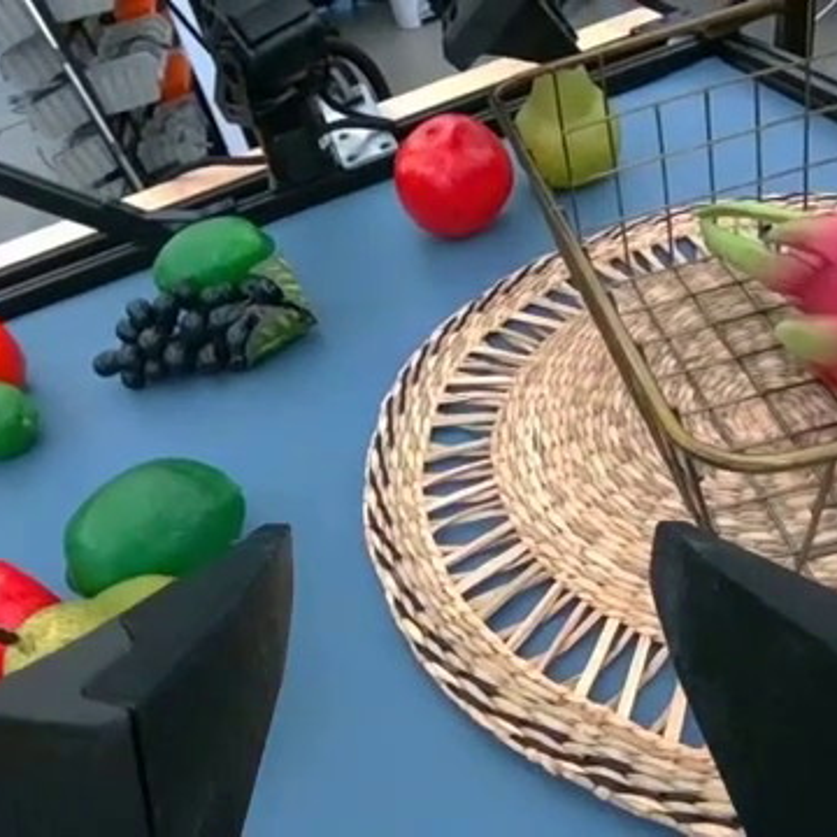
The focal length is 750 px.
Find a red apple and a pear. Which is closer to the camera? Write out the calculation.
Red apple: at (454, 170), depth ≈ 48.5 cm
Pear: at (66, 619), depth ≈ 25.4 cm
Comparison: 25.4 < 48.5
Answer: pear
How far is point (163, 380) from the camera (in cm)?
50.1
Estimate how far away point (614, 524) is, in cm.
31.5
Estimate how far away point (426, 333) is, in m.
0.456
